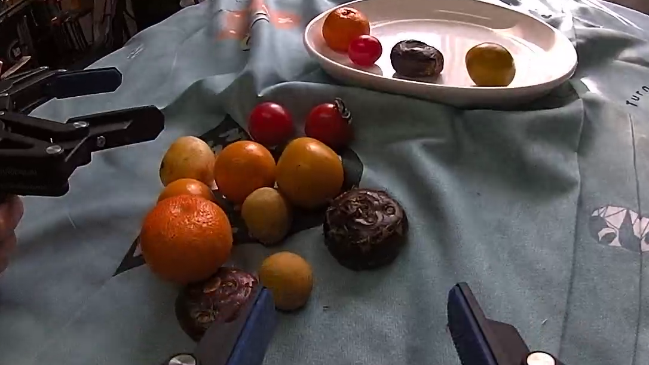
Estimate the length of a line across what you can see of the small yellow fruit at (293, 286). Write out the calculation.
Physical size ≈ 2.7 cm
Edge pixels: (273, 254), (305, 304)
Apparent size = √((305 - 273)² + (304 - 254)²) = 59 px
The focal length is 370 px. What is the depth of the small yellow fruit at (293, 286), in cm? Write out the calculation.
Depth = focal length × physical size / apparent size = 370 × 2.7 / 59 = 16.9 cm
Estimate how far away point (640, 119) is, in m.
0.235
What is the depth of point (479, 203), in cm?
19.7
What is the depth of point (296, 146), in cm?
20.3
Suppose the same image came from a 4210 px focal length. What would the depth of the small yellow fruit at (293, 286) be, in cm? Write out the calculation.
Depth = focal length × physical size / apparent size = 4210 × 2.7 / 59 = 192.7 cm
